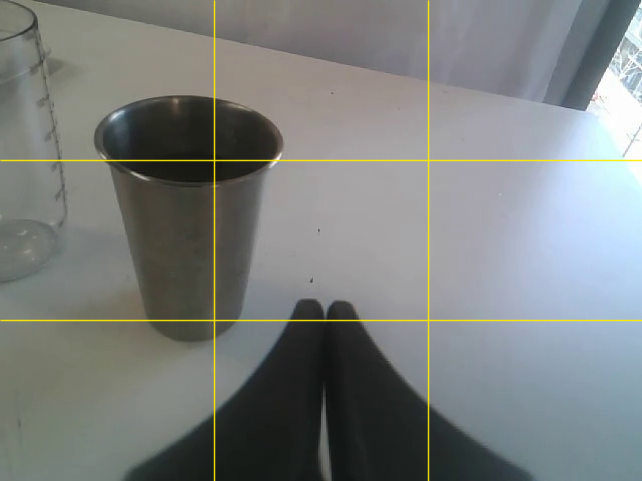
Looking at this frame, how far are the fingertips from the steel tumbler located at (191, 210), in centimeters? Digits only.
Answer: 12.4
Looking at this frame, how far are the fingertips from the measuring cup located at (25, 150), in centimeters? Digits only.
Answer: 24.0
